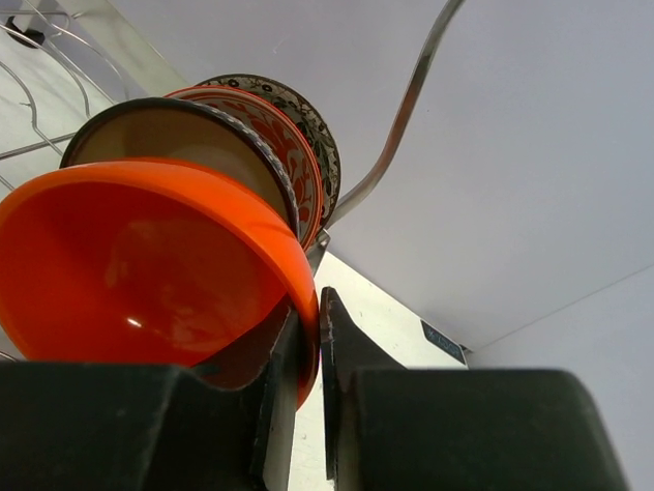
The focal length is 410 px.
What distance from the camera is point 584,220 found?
0.480 m

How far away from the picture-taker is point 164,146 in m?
0.176

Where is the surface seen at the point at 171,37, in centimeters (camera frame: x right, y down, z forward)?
(-12.7, -17.0, 33.2)

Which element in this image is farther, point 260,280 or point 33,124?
point 33,124

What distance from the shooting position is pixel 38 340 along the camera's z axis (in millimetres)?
146

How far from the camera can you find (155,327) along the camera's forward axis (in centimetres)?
17.5

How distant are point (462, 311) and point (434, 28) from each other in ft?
1.399

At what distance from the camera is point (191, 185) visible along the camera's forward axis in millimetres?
116

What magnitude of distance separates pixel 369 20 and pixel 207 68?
143 millimetres

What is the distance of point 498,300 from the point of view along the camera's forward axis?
1.878 ft

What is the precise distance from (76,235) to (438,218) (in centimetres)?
39.1

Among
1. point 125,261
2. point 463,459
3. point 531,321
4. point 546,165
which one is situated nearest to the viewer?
point 463,459

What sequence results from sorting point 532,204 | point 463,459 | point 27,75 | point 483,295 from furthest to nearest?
point 483,295 → point 532,204 → point 27,75 → point 463,459

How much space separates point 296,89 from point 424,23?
0.122 meters

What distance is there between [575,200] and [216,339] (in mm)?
446

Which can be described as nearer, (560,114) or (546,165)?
(560,114)

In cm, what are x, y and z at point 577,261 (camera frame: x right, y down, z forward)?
(33.0, 2.1, 52.6)

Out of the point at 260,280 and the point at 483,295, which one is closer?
the point at 260,280

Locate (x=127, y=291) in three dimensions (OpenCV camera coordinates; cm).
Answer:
(-8.4, 1.9, 17.0)

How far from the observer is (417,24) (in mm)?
339

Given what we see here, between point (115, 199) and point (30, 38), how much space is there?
0.252m

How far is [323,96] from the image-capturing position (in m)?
0.373

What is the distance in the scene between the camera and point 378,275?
52.0 cm
